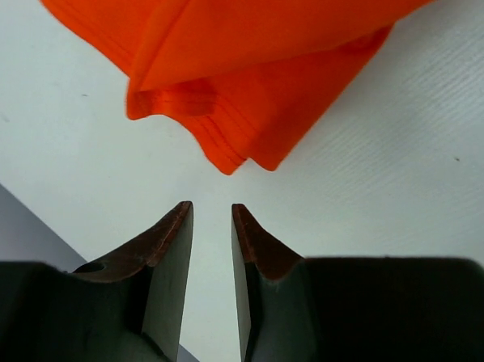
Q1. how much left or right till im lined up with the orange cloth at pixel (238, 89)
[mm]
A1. right: 14 mm

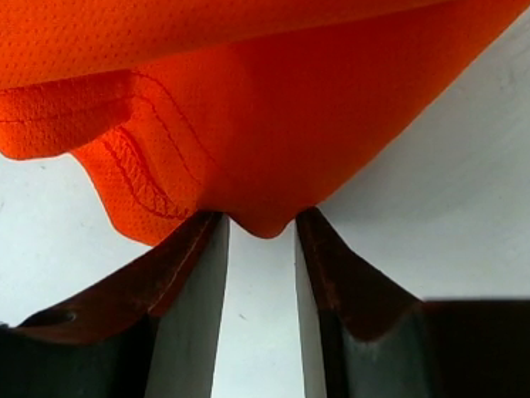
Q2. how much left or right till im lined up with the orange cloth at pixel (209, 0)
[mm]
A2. left: 5 mm

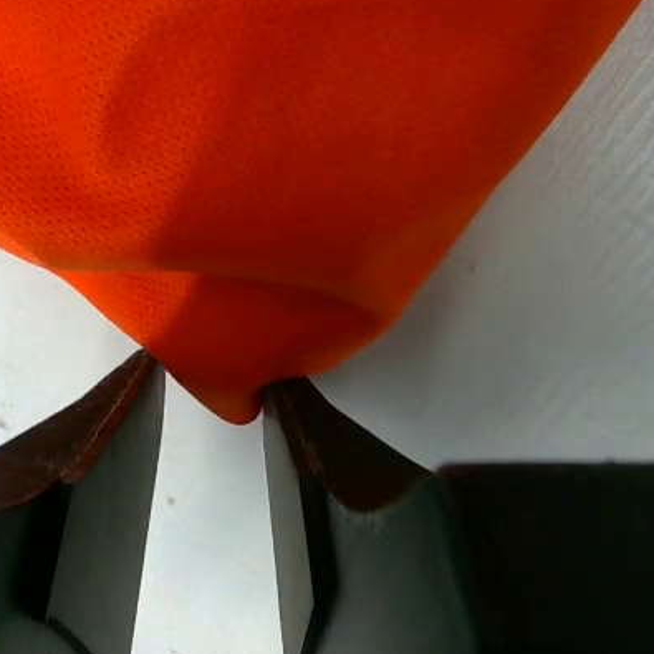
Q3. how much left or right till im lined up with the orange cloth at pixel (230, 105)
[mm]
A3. right: 5 mm

